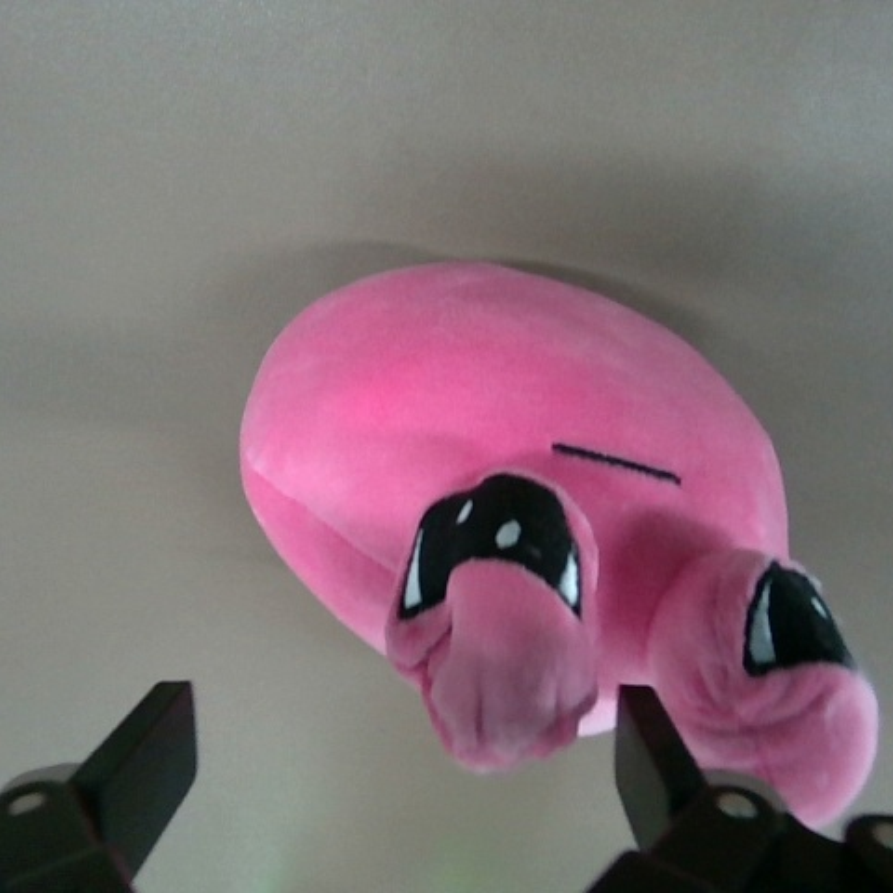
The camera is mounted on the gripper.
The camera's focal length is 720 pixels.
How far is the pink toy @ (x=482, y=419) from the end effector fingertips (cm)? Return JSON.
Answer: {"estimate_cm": 7.5}
